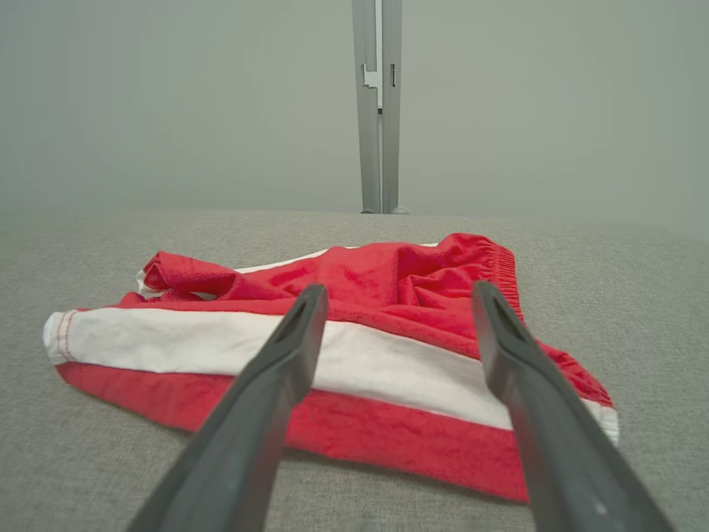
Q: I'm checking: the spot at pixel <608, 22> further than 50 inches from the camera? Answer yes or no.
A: No
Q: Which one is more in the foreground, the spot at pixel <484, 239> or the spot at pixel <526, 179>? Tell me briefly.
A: The spot at pixel <484, 239> is the nearer one.
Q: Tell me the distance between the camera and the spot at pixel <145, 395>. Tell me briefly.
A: Around 8.0 inches.
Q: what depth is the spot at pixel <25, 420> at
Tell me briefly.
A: That's 8.6 inches.
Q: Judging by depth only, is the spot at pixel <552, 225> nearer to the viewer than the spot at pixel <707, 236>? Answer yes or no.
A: Yes
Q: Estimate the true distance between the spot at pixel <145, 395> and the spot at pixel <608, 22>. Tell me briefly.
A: My estimate is 29.1 inches.
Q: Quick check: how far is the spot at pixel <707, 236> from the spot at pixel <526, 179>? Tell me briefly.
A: It's about 15.4 inches.
